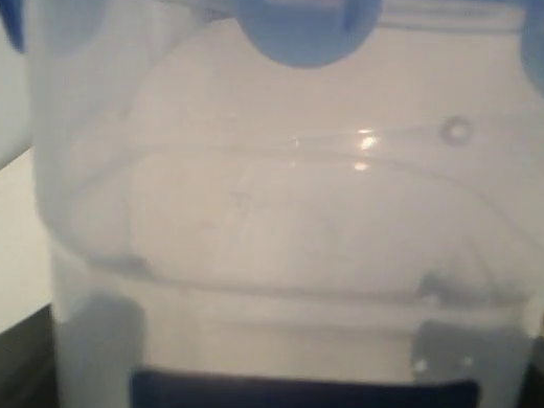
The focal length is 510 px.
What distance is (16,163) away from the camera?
456 mm

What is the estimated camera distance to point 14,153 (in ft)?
1.600

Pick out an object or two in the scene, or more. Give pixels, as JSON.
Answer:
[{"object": "clear container", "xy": [288, 259]}]

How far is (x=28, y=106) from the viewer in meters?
0.515

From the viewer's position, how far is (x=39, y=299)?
283 mm

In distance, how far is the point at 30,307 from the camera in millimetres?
279
